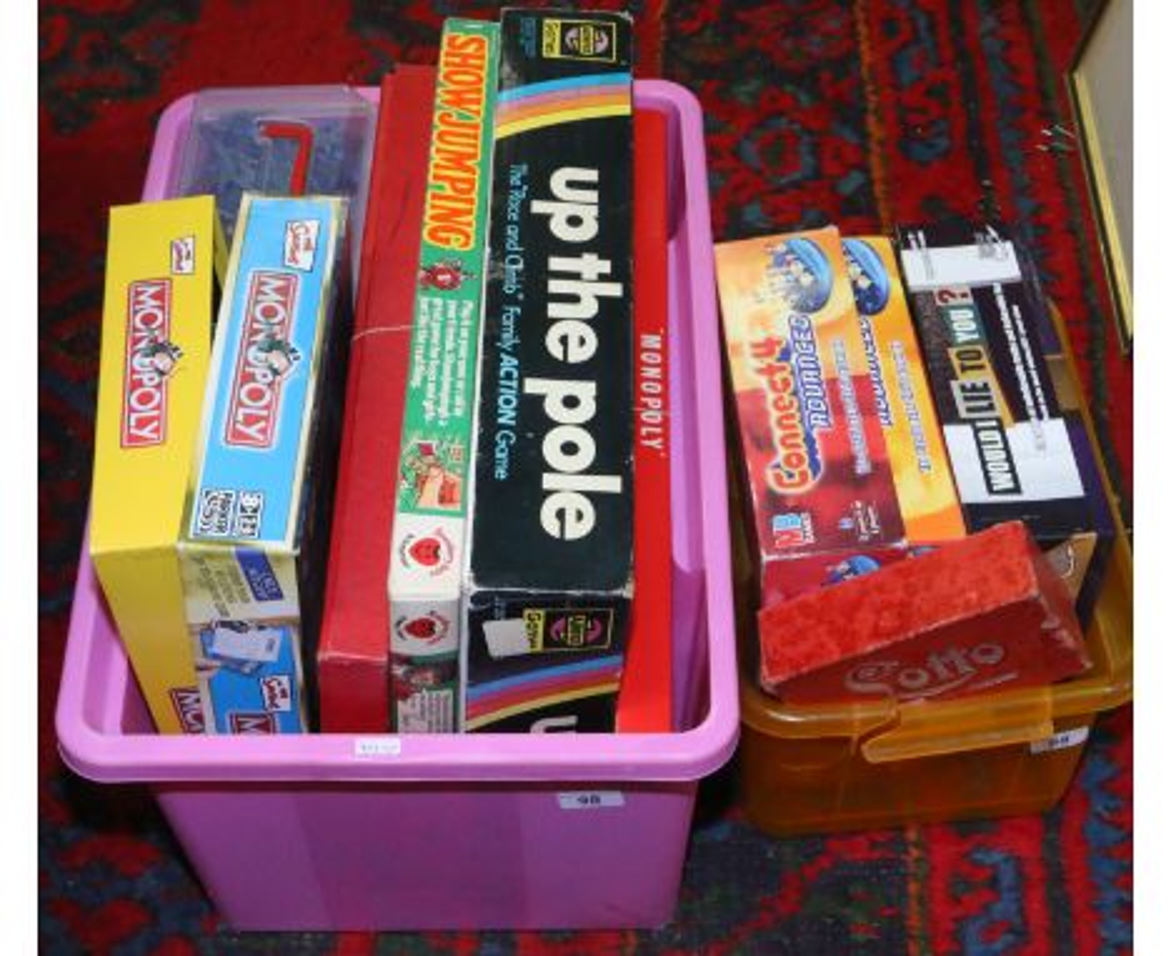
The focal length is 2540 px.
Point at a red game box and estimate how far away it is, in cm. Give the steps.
Location: (374, 416)
Endpoints: (344, 732), (409, 66)
Apparent span = √((409 - 344)² + (732 - 66)²) = 669 px
Actual span ≈ 36.5 cm
Depth = focal length × actual span / apparent span = 2540 × 36.5 / 669 = 138.6 cm
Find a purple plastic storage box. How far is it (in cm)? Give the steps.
Location: (456, 787)
Endpoints: (231, 922), (719, 464)
Apparent span = √((719 - 231)² + (922 - 464)²) = 669 px
Actual span ≈ 37.7 cm
Depth = focal length × actual span / apparent span = 2540 × 37.7 / 669 = 143.1 cm
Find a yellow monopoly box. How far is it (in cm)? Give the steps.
Location: (151, 436)
Endpoints: (156, 206), (161, 732)
Apparent span = √((161 - 156)² + (732 - 206)²) = 526 px
Actual span ≈ 28.3 cm
Depth = focal length × actual span / apparent span = 2540 × 28.3 / 526 = 136.7 cm
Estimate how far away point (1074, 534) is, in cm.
144.3
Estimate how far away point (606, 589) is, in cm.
130.5
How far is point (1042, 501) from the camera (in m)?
1.458
